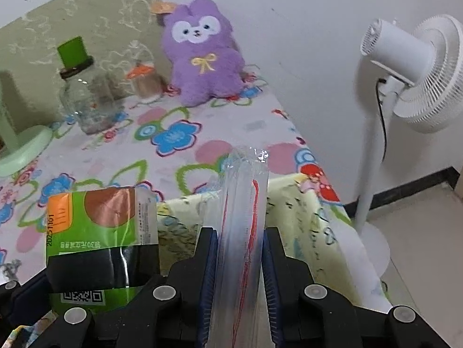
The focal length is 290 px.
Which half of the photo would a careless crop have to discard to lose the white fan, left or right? right
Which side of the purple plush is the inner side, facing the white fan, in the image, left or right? right
